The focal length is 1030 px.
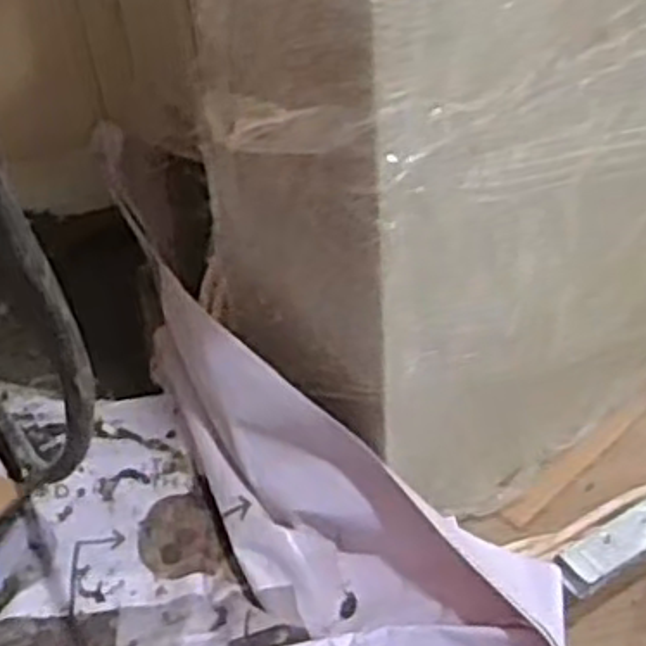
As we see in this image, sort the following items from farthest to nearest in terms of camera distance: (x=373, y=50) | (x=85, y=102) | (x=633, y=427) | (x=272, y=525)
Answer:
(x=85, y=102), (x=633, y=427), (x=272, y=525), (x=373, y=50)

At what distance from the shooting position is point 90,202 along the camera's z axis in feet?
4.277

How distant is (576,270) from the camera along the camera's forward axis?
82.9 cm

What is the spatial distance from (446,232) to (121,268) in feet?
2.353

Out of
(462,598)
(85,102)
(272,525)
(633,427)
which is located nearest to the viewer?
(462,598)

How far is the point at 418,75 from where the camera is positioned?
60.9 cm

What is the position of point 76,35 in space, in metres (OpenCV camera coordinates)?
(-0.279, -0.322, 1.198)

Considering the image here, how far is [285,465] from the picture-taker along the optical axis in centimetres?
88.3

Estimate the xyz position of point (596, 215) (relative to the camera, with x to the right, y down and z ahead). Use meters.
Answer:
(0.212, -0.082, 0.806)

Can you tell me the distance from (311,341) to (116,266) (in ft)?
1.886

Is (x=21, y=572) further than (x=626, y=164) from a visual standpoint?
Yes

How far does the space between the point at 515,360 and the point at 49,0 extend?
0.678 metres

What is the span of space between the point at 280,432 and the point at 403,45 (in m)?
0.381

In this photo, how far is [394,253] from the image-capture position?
68.7cm

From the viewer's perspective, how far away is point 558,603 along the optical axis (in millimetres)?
762

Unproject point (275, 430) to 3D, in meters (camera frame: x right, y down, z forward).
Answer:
(-0.040, 0.092, 0.867)

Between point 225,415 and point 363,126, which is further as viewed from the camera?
point 225,415

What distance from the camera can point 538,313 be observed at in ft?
2.739

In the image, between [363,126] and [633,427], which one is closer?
[363,126]

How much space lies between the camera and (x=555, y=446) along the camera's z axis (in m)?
1.013

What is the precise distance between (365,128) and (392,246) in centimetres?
8.9

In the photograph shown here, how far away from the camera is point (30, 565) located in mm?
953

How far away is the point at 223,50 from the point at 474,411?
0.362 m
